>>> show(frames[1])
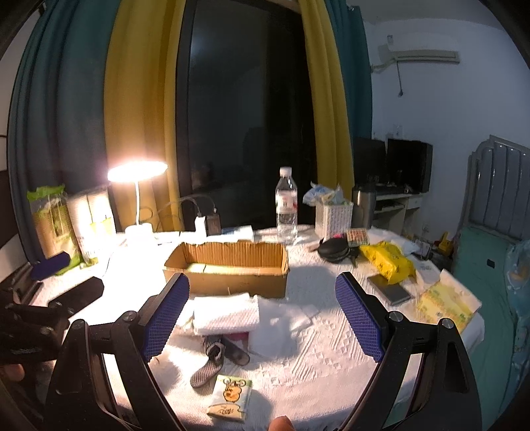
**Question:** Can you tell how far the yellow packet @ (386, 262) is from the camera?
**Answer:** 15.8 inches.

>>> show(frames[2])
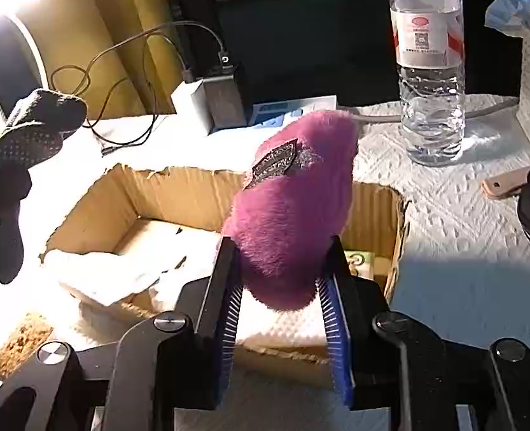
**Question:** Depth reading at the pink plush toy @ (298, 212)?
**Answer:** 4.4 inches.

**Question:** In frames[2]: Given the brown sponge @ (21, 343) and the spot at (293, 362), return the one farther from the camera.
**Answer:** The brown sponge @ (21, 343).

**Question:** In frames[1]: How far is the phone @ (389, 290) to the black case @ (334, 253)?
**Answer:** 6.6 inches.

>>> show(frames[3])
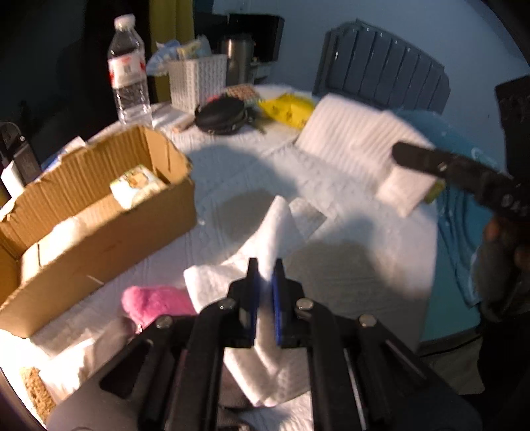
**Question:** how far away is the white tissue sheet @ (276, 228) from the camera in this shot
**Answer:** 4.7 inches.

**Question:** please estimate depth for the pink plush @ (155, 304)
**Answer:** 4.1 inches.

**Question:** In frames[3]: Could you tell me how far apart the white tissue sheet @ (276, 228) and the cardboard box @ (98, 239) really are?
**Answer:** 4.6 inches.

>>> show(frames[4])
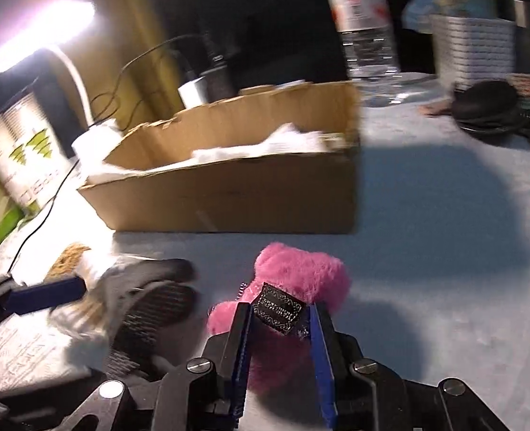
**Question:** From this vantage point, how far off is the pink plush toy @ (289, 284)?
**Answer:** 4.9 inches.

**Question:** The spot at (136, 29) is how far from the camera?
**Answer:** 19.9 inches.

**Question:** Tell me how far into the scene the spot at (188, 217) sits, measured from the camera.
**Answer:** 8.9 inches.

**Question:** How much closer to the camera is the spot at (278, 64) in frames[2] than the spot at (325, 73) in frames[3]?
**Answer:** 26.4 inches.

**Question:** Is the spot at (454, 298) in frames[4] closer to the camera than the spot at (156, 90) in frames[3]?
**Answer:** Yes.

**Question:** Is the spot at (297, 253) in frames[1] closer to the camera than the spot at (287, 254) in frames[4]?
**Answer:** No.

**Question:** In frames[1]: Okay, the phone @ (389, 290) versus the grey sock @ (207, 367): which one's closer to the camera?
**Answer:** The grey sock.

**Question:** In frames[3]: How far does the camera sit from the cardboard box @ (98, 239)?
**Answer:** 3.9 inches.

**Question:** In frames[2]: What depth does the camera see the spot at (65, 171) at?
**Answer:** 19.3 inches.

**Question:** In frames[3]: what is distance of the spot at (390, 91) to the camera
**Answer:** 56.7 inches.

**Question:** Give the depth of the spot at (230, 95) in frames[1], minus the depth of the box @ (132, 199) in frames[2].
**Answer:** 22.2 inches.

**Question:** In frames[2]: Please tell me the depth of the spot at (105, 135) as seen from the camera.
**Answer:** 21.4 inches.

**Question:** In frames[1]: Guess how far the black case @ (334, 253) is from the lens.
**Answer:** 18.9 inches.

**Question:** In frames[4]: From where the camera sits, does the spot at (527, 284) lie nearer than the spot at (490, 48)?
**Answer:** Yes.

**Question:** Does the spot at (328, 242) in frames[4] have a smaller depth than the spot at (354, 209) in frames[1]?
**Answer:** Yes.

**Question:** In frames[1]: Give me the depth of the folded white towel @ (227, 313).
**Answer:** 11.5 inches.

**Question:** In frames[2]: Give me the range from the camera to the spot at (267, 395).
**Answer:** 9.3 inches.

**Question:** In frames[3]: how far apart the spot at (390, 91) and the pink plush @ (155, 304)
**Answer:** 89.8 inches.

